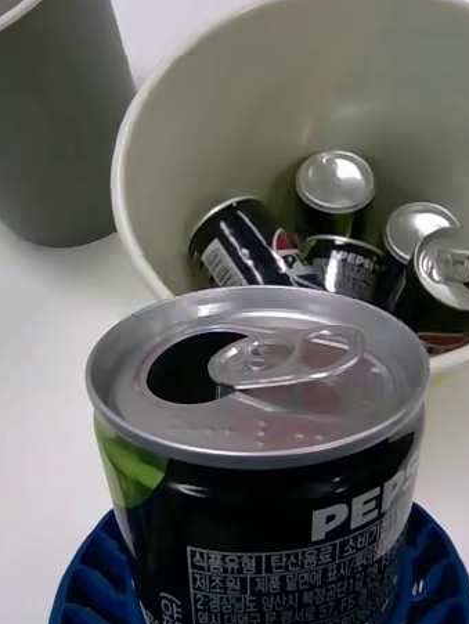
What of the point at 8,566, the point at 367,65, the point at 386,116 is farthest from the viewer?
the point at 8,566

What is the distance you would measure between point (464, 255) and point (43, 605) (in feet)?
1.178

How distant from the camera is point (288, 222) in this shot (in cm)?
38.5

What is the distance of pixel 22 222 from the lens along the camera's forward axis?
470 millimetres

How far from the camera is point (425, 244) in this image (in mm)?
291

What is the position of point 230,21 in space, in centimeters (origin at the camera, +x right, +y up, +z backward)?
(-0.2, 14.4, -27.1)

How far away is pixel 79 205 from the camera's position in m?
0.458

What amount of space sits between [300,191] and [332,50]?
8.5 centimetres

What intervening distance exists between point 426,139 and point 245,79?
0.114m

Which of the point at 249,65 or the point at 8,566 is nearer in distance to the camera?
the point at 249,65

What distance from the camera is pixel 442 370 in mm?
185

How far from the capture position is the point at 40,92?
349 mm

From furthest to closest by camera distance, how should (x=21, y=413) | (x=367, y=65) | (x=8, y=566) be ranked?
(x=21, y=413) > (x=8, y=566) > (x=367, y=65)

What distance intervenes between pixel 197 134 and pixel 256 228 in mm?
60

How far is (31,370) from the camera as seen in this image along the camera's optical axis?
46.0cm

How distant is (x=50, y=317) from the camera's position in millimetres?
480

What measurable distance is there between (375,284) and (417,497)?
16.2 cm

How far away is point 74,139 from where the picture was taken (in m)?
0.398

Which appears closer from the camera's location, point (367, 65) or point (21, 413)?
point (367, 65)

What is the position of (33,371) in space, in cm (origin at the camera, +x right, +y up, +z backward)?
(-16.7, -5.0, -45.9)

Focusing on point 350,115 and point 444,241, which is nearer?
point 444,241

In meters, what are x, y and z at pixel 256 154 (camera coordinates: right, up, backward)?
(0.014, 0.098, -0.340)

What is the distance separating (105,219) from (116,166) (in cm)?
25.5
